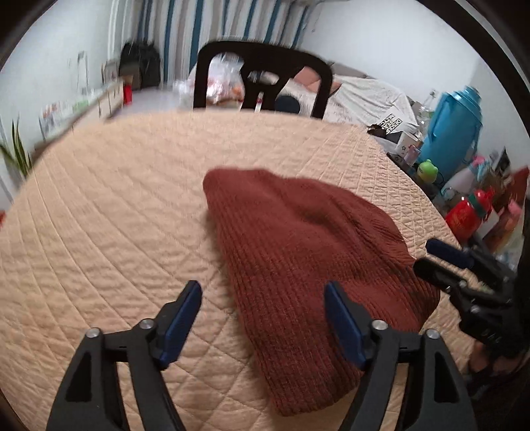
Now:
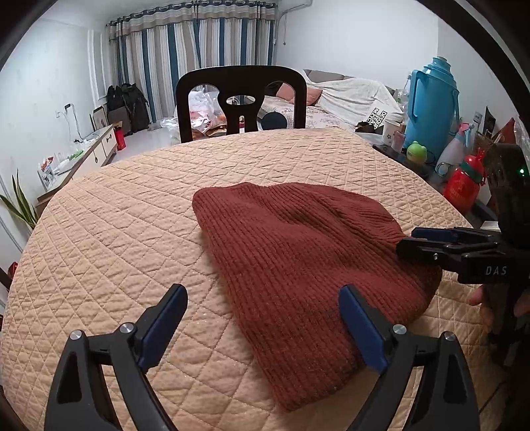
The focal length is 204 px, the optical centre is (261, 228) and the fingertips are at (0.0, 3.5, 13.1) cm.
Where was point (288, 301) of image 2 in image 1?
[302, 315]
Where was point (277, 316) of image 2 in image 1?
[290, 329]
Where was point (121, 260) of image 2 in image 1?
[116, 231]
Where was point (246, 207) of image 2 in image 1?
[266, 196]
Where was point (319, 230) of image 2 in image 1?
[335, 236]
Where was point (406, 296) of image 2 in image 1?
[408, 318]
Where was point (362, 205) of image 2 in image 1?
[377, 217]
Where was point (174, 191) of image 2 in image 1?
[183, 160]
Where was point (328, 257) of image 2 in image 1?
[341, 269]
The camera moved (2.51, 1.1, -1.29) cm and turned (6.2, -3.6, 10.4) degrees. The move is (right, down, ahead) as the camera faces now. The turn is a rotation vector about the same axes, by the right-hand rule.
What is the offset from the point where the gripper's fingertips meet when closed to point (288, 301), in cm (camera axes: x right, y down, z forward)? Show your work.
Match in image 1: (302, 315)
Lens distortion: small
Without the rotation = (302, 315) rotated by (-6.2, 3.6, -10.4) degrees = (336, 333)
Disparity in x = 336 - 288 = 48 px
Pixels from centre = 336 - 261 = 75 px
Depth = (focal length * move right - pixels from centre * move ahead) / disparity = (204 * 2.51 - 75 * (-1.29)) / 48 = (512.04 - (-96.75)) / 48 = 608.79 / 48 = 12.7 cm
Right of the camera: about 1.8 cm
Down from the camera: about 4.8 cm
From the fingertips = (right, down, depth) - fingertips = (1.8, 4.8, 12.7) - (0.0, 3.5, 13.1) = (1.8, 1.3, -0.4) cm
Between the fingers? maybe
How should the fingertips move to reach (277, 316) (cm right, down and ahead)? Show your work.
Match in image 1: (290, 329)
Lens distortion: small
Without the rotation = (290, 329) rotated by (-6.2, 3.6, -10.4) degrees = (327, 351)
Disparity in x = 327 - 277 = 50 px
Pixels from centre = 327 - 261 = 66 px
Depth = (focal length * move right - pixels from centre * move ahead) / disparity = (204 * 2.51 - 66 * (-1.29)) / 50 = (512.04 - (-85.14)) / 50 = 597.18 / 50 = 11.9 cm
Right of the camera: about 1.0 cm
Down from the camera: about 5.5 cm
From the fingertips = (right, down, depth) - fingertips = (1.0, 5.5, 11.9) - (0.0, 3.5, 13.1) = (1.0, 2.0, -1.2) cm
Between the fingers? maybe
